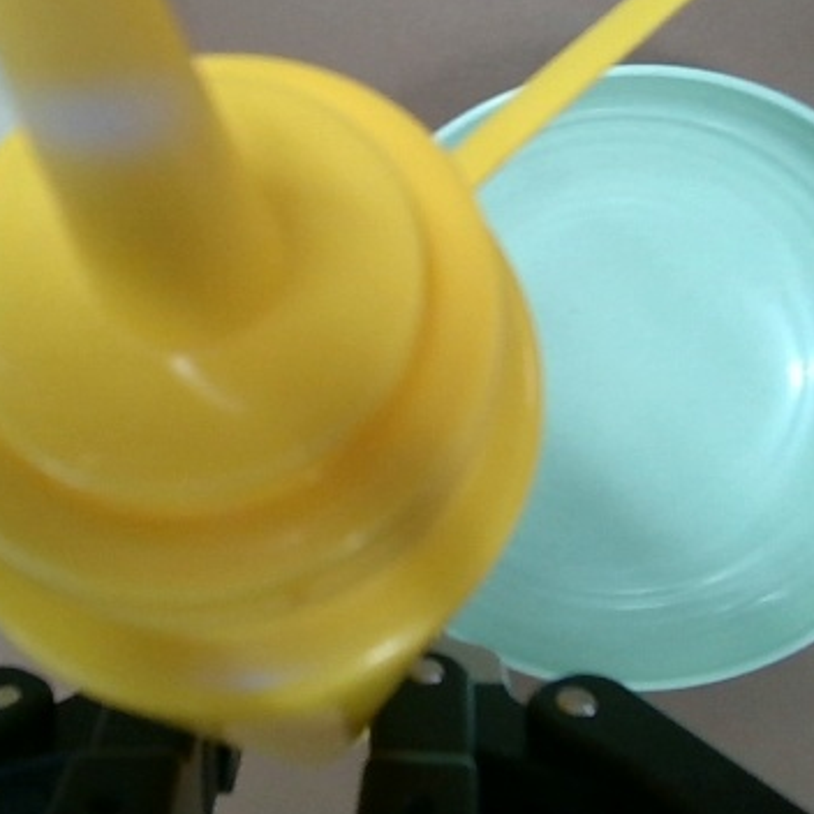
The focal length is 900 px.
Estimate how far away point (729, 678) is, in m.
0.284
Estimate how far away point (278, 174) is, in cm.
8.1
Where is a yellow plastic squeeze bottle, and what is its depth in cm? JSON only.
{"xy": [218, 368], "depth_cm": 7.3}
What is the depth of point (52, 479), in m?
0.072
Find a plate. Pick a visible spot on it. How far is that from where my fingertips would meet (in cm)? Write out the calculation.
Where the fingertips would meet: at (321, 605), depth ≈ 16.4 cm
Plate: at (736, 280), depth ≈ 28.8 cm
Forward = object depth - fingertip depth = 28.8 - 16.4 = 12.4 cm
Right of the fingertips ≈ 12.6 cm
Down from the fingertips ≈ -5.9 cm
Distance = √(forward² + right² + down²) = √(12.4² + 12.6² + (-5.9)²) = 18.6 cm
